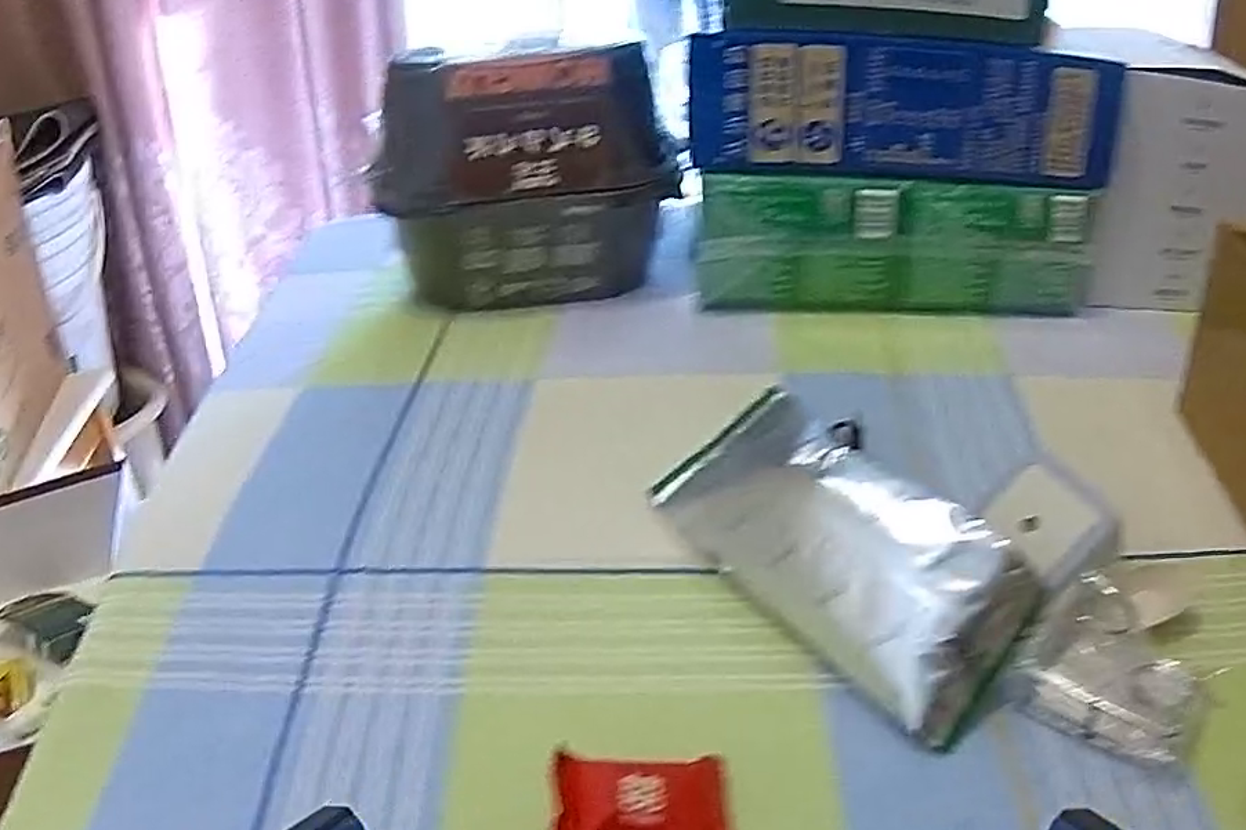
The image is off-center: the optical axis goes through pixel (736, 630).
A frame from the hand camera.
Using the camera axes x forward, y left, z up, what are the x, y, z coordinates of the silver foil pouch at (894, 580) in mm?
[391, -71, -4]
